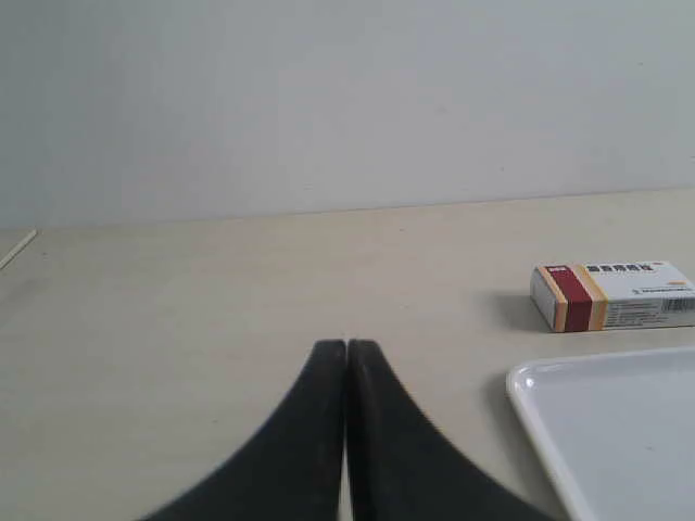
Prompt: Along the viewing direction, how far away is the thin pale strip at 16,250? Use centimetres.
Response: Looks like 66.1 centimetres.

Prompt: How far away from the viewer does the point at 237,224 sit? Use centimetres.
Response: Estimated at 69.0 centimetres.

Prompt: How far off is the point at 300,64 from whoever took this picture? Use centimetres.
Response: It's roughly 61.2 centimetres from the lens.

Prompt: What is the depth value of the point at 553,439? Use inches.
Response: 13.9 inches from the camera.

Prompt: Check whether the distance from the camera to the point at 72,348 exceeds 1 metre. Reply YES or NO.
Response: NO

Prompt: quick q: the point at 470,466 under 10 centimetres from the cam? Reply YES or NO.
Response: YES

